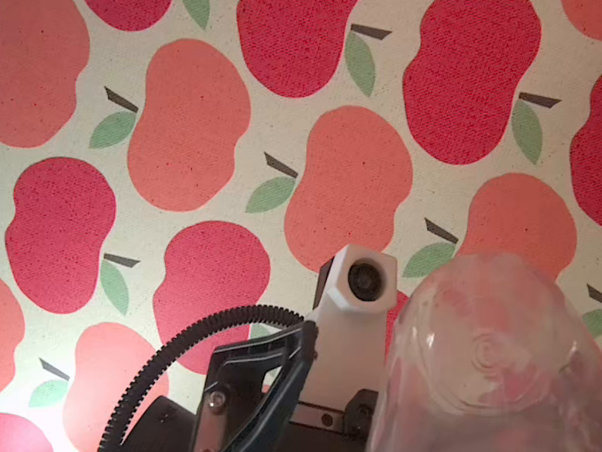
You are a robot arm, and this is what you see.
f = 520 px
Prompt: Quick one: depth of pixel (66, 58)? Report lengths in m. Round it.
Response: 0.66 m.

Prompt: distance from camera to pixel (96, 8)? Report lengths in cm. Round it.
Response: 64 cm.

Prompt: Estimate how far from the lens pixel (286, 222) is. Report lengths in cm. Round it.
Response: 63 cm.

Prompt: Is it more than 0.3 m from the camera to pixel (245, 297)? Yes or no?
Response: Yes.

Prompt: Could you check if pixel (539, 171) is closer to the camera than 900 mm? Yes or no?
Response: Yes.

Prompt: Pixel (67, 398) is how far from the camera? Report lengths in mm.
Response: 714 mm.

